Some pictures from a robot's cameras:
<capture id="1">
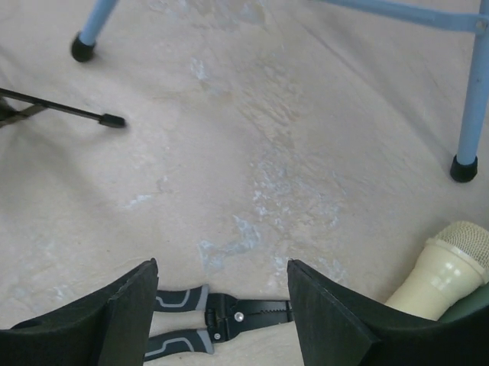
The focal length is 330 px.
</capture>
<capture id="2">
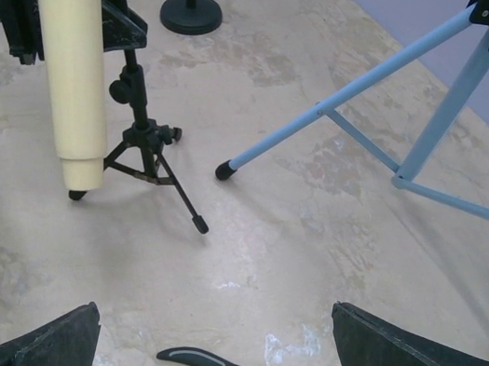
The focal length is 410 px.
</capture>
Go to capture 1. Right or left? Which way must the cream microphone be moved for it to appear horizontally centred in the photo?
Left.
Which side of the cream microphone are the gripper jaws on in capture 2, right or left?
Right.
